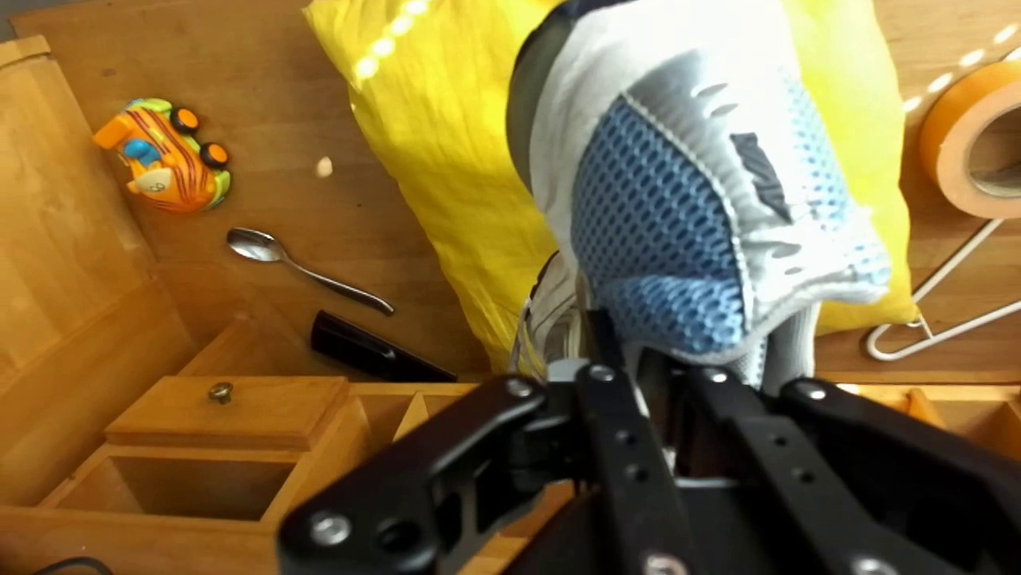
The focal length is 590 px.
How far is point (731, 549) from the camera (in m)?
0.082
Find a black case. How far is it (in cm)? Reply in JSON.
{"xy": [375, 350], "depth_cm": 71.5}
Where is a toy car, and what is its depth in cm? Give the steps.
Position in the image: (171, 156)
Opposite edges: (129, 191), (194, 137)
Size in pixels = sqrt((194 - 129)^2 + (191 - 137)^2) = 85 px
Physical size ≈ 8.6 cm
Depth = focal length * physical size / size in pixels = 590 * 8.6 / 85 = 59.7 cm
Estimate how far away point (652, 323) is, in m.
0.135
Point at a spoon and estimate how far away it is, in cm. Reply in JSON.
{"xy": [310, 271], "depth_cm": 69.4}
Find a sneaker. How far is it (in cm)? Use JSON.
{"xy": [662, 207], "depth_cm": 13.9}
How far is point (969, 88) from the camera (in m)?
0.469
